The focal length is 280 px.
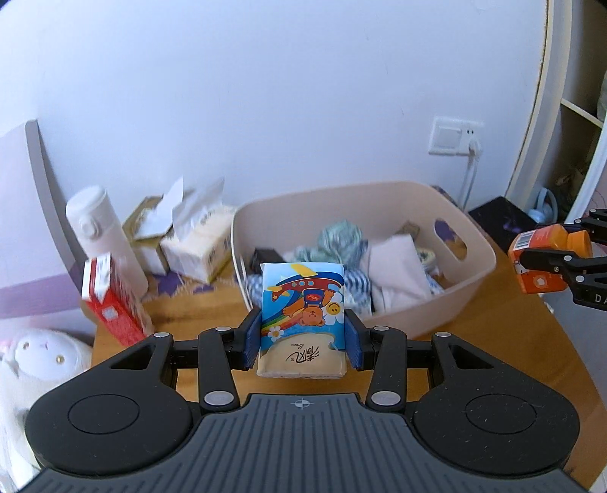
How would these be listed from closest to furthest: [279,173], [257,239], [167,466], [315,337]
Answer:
[167,466]
[315,337]
[257,239]
[279,173]

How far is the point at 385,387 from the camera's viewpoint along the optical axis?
65mm

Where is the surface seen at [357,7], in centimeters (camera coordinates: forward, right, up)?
(34.8, 8.7, 41.0)

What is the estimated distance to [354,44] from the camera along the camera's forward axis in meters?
0.398

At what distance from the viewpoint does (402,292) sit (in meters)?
0.281

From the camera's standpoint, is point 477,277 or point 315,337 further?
point 477,277

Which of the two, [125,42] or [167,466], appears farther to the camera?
[125,42]

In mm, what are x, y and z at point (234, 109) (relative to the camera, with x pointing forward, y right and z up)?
(424, -119, 230)

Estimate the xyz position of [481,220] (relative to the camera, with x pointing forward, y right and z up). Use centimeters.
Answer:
(66.9, 48.1, 7.3)

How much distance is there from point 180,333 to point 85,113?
15.14 inches

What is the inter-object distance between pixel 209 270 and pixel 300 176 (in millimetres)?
262

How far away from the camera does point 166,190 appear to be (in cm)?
47.5

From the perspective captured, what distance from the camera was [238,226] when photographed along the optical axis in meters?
0.347

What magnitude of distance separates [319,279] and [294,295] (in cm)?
1.4

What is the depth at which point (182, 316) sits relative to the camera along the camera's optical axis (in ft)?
1.197

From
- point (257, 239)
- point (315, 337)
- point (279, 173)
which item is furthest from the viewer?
point (279, 173)

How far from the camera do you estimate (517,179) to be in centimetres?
71.8

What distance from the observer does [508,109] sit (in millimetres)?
554

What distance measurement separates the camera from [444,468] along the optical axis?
36 mm

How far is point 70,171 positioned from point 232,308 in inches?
15.50

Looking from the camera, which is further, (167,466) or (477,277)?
(477,277)

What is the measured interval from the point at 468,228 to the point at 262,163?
0.366m

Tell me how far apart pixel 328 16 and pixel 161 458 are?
1.741 ft
